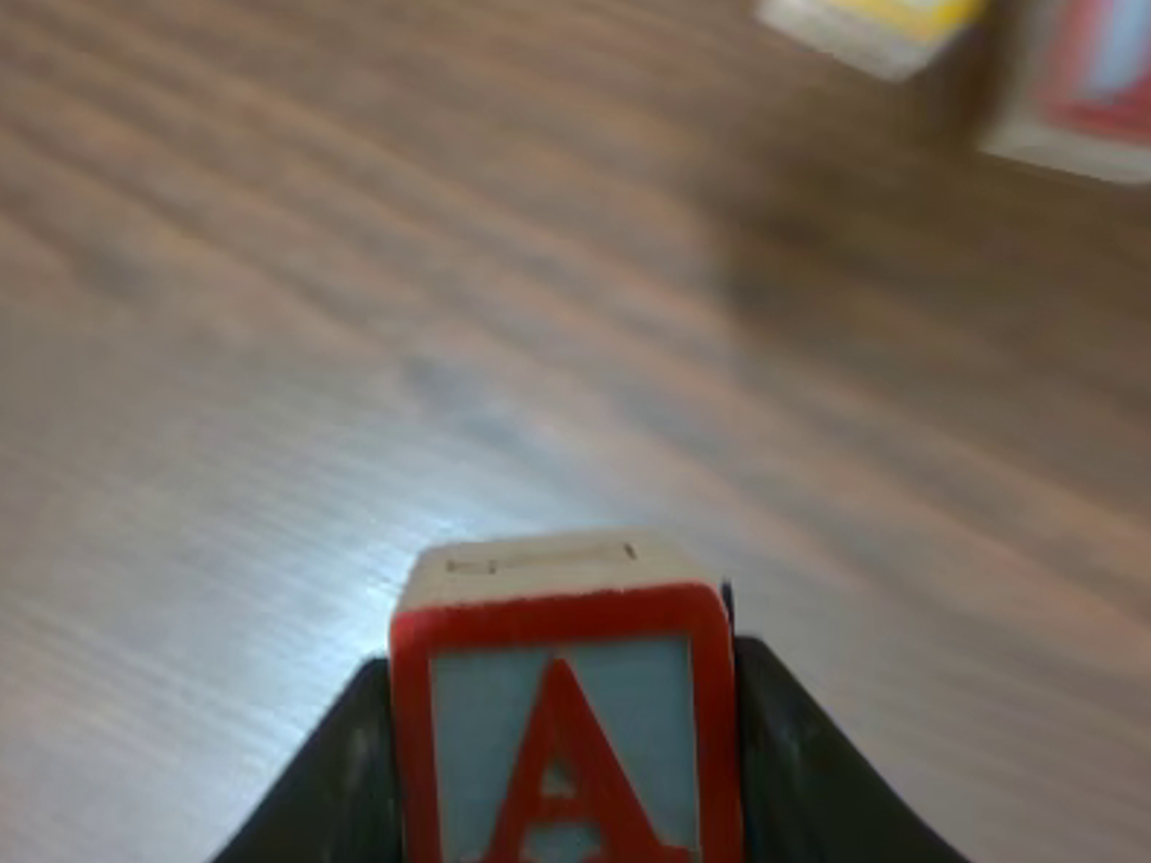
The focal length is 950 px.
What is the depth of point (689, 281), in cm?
18.3
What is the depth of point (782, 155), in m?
0.177
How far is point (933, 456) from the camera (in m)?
0.177
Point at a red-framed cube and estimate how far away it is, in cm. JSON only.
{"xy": [563, 651], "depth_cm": 8.2}
